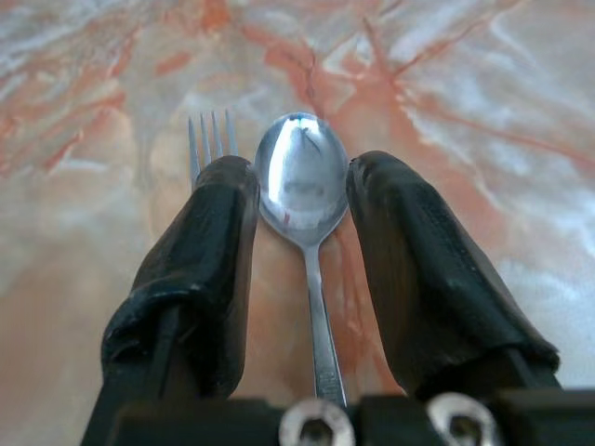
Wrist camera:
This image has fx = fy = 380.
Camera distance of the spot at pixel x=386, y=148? Approximately 6.6 inches
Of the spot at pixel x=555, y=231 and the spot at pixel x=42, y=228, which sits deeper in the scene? The spot at pixel x=42, y=228
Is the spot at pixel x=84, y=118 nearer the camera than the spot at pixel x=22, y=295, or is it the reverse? The spot at pixel x=22, y=295
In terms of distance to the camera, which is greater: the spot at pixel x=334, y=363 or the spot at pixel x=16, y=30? The spot at pixel x=16, y=30
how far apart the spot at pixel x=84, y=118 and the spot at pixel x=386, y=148 Approximately 7.0 inches
